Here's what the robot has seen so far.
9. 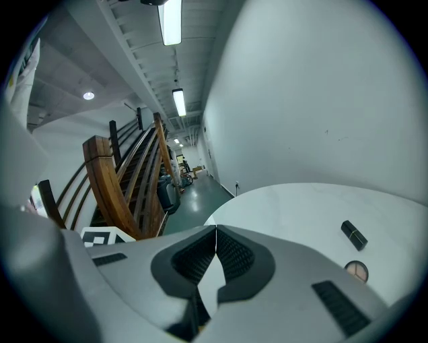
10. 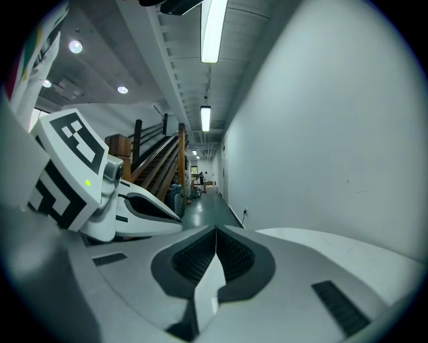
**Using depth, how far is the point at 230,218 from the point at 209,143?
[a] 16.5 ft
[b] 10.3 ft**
b

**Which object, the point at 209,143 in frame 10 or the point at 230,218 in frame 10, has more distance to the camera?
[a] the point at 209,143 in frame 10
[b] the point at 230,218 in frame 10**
a

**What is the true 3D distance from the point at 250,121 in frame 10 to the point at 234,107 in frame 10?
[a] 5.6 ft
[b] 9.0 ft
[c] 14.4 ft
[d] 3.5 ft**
d

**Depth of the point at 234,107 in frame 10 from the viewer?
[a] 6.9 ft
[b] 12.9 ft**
a

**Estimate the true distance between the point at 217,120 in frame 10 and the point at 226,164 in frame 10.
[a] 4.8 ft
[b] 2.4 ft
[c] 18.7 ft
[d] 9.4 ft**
a

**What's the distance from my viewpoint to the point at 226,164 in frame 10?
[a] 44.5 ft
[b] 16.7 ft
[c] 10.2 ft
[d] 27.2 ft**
c

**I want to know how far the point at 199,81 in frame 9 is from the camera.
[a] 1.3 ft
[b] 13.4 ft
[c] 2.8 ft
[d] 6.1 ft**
d

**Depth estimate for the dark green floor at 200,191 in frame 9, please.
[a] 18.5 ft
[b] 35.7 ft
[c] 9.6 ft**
c

